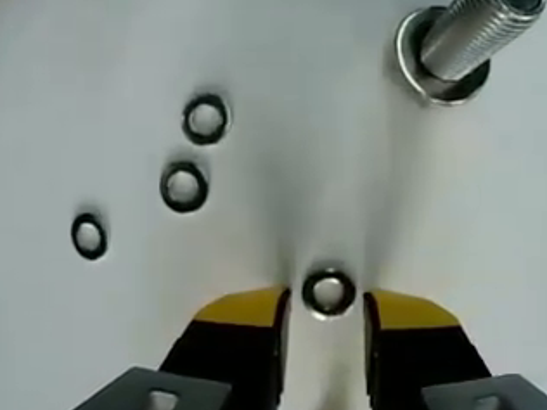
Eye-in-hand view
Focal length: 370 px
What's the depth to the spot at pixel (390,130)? 124mm
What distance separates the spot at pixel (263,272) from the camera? 130mm
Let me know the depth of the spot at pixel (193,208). 131mm
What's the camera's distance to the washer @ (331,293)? 128mm
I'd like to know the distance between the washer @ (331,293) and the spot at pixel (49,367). 139mm
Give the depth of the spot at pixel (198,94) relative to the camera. 130mm
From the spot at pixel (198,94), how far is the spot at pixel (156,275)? 70mm
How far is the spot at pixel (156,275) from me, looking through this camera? 134mm
